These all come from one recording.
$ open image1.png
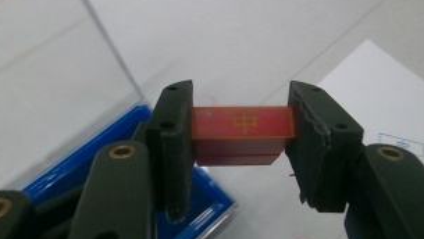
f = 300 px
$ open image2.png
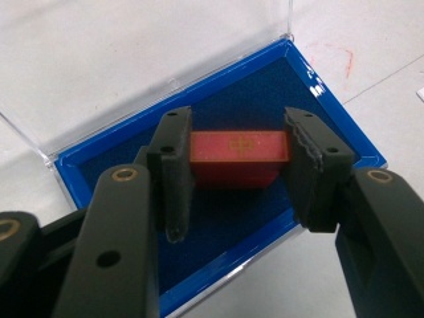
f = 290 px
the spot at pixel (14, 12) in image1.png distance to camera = 239mm
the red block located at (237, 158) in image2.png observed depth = 101mm
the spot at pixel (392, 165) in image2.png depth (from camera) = 152mm
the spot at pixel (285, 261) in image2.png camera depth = 135mm
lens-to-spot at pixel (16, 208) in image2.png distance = 135mm
